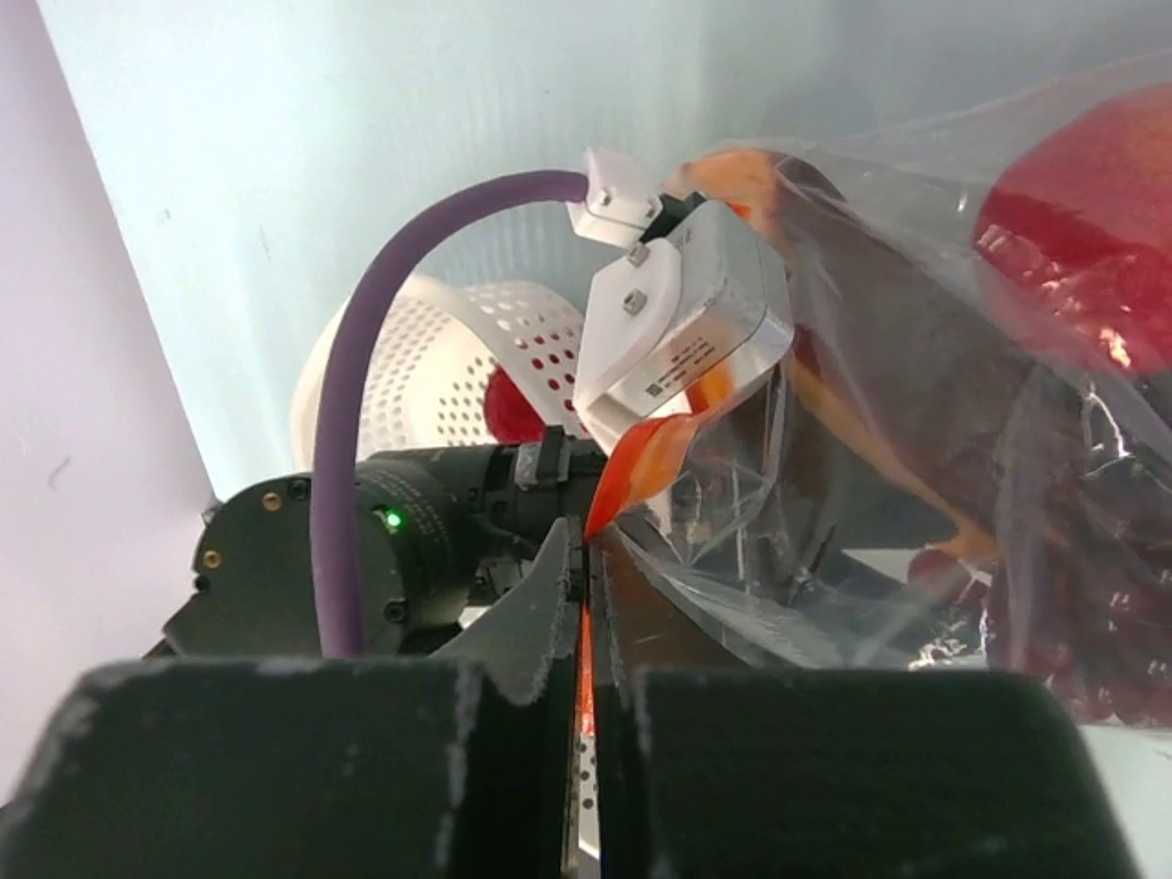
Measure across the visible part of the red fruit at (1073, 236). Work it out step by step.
Physical span ≈ 7.5 cm
Endpoints: (1073, 121), (1073, 365)
Span in the image = 365 - 121 = 244 px
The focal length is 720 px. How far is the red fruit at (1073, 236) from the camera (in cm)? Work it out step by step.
Depth = focal length × physical span / span in the image = 720 × 7.5 / 244 = 22.1 cm
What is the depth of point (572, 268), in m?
0.370
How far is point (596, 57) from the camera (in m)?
0.317
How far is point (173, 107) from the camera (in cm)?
52.8
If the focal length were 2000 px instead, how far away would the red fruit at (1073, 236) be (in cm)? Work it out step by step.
Depth = focal length × physical span / span in the image = 2000 × 7.5 / 244 = 61.5 cm
